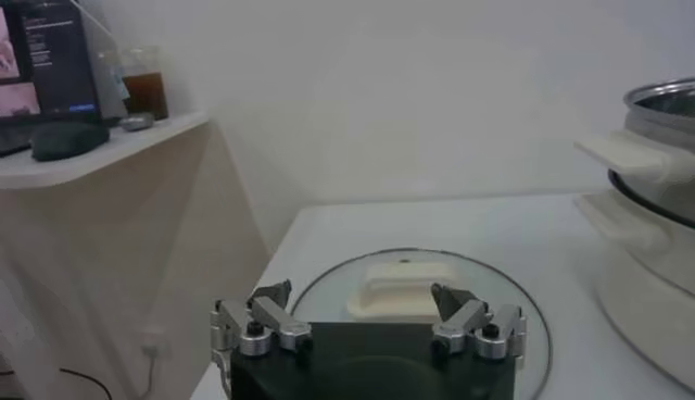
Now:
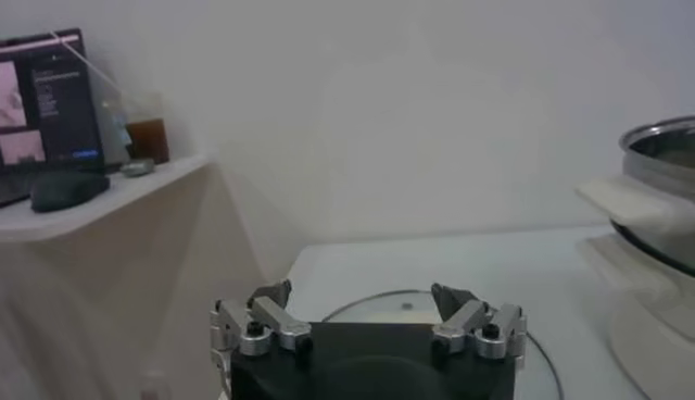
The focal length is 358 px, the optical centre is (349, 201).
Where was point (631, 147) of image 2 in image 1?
[636, 103]
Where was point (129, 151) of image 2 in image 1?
[127, 106]
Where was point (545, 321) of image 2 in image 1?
[538, 277]
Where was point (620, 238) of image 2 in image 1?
[616, 193]
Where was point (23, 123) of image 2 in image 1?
[16, 74]
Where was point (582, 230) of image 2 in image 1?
[578, 196]
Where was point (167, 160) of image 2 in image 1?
[166, 116]
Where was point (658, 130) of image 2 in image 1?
[663, 89]
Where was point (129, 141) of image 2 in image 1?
[127, 95]
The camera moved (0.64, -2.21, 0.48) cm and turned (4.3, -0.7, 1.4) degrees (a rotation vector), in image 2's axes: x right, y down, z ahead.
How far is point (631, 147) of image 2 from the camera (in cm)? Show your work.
In image 1: (636, 103)
Lens distortion: small
With the camera's turn undone = (636, 103) rotated by (-4.3, 0.7, -1.4) degrees = (636, 124)
Parallax in y = 124 − 147 = -23 px
Pixels from centre = 124 − 201 = -77 px
Depth = (focal length × move down − pixels from centre × move ahead) / parallax = (358 × (-2.21) − (-77) × 0.48) / (-23) = (-791.18 − (-36.96)) / (-23) = -754.22 / (-23) = 32.8 cm
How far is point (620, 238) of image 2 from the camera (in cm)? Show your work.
In image 1: (616, 193)
Lens distortion: small
With the camera's turn undone = (616, 193) rotated by (-4.3, 0.7, -1.4) degrees = (623, 213)
Parallax in y = 213 − 238 = -25 px
Pixels from centre = 213 − 201 = 12 px
Depth = (focal length × move down − pixels from centre × move ahead) / parallax = (358 × (-2.21) − 12 × 0.48) / (-25) = (-791.18 − 5.76) / (-25) = -796.94 / (-25) = 31.9 cm
